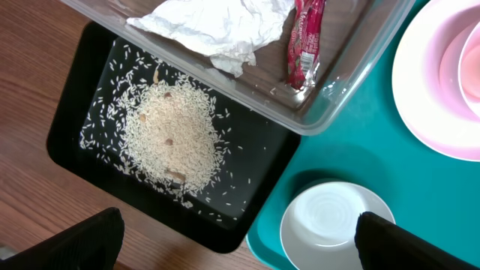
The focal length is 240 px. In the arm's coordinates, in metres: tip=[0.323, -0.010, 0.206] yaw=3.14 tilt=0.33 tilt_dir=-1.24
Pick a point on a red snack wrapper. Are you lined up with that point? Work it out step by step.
Red snack wrapper: pixel (304, 45)
Where the gripper would land: (261, 136)
Offset right in the picture ≈ 0.043 m
Offset up in the picture ≈ 0.099 m
Picture right, in the arm's axes = (cos(yaw), sin(yaw)) = (cos(3.14), sin(3.14)) = (-1.000, 0.002)
Picture up, in the arm's axes = (-sin(yaw), cos(yaw)) = (-0.002, -1.000)
Move = offset right * picture right + offset up * picture up = 0.043 * (-1.000, 0.002) + 0.099 * (-0.002, -1.000) = (-0.043, -0.099) m
New position = tip + move = (0.323, -0.010) + (-0.043, -0.099) = (0.280, -0.109) m
Length of the move = sqrt((-0.043)^2 + (-0.099)^2) = 0.108 m
Lined up (within 0.02 m)? 0.108 >= 0.02, so no
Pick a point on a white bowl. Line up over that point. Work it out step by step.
White bowl: pixel (324, 211)
Where the gripper would land: (261, 136)
Offset right in the picture ≈ 0.081 m
Offset up in the picture ≈ -0.092 m
Picture right, in the arm's axes = (cos(yaw), sin(yaw)) = (cos(3.14), sin(3.14)) = (-1.000, 0.002)
Picture up, in the arm's axes = (-sin(yaw), cos(yaw)) = (-0.002, -1.000)
Move = offset right * picture right + offset up * picture up = 0.081 * (-1.000, 0.002) + (-0.092) * (-0.002, -1.000) = (-0.081, 0.092) m
New position = tip + move = (0.323, -0.010) + (-0.081, 0.092) = (0.242, 0.082) m
Length of the move = sqrt((-0.081)^2 + 0.092^2) = 0.123 m
Lined up before moving (within 0.02 m)? 0.123 >= 0.02, so no
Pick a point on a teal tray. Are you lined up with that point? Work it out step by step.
Teal tray: pixel (367, 152)
Where the gripper would land: (261, 136)
Offset right in the picture ≈ 0.129 m
Offset up in the picture ≈ -0.016 m
Picture right, in the arm's axes = (cos(yaw), sin(yaw)) = (cos(3.14), sin(3.14)) = (-1.000, 0.002)
Picture up, in the arm's axes = (-sin(yaw), cos(yaw)) = (-0.002, -1.000)
Move = offset right * picture right + offset up * picture up = 0.129 * (-1.000, 0.002) + (-0.016) * (-0.002, -1.000) = (-0.129, 0.016) m
New position = tip + move = (0.323, -0.010) + (-0.129, 0.016) = (0.194, 0.006) m
Length of the move = sqrt((-0.129)^2 + 0.016^2) = 0.130 m
Lined up (within 0.02 m)? 0.130 >= 0.02, so no
